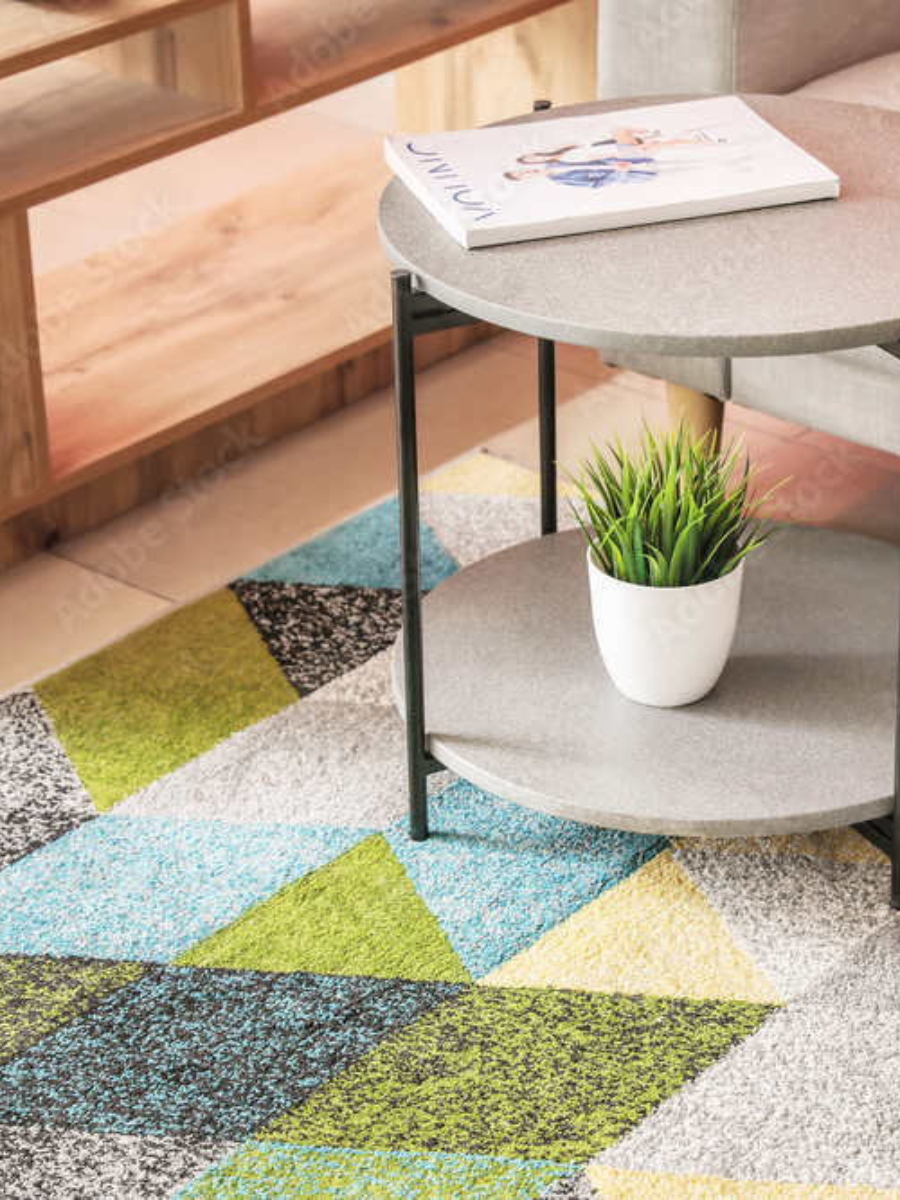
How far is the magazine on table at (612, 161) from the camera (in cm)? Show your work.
Endpoints: (417, 199), (808, 153)
Physical span ≈ 29.5 cm
Span in the image = √((808 − 417)² + (199 − 153)²) = 394 px
Focal length ≈ 1920 px
Depth = focal length × physical span / span in the image = 1920 × 29.5 / 394 = 143.8 cm
